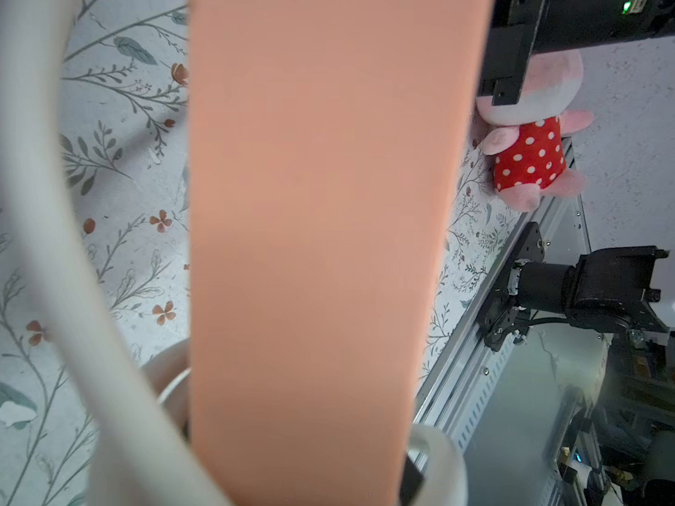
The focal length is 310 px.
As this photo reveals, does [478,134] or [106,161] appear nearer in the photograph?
[106,161]

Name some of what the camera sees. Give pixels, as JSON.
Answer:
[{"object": "strip", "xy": [324, 219]}]

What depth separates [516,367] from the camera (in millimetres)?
525

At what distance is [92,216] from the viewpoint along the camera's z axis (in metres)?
0.147

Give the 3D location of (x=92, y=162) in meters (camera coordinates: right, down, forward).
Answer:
(-0.130, -0.045, 0.145)

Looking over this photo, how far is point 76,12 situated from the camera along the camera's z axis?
13.8cm

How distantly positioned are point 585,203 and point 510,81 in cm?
64.3

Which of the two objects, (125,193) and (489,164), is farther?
(489,164)

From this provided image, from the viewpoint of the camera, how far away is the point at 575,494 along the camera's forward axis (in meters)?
0.709

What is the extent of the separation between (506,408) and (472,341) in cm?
15.9

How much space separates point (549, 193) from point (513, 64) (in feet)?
0.992

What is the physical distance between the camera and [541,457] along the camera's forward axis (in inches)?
24.63

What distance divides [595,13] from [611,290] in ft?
1.083

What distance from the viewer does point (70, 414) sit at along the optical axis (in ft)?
0.478

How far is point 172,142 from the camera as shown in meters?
0.170

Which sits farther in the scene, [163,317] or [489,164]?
[489,164]

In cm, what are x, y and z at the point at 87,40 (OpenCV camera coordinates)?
(-12.9, -10.3, 14.1)

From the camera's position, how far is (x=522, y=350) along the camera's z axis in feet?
1.763
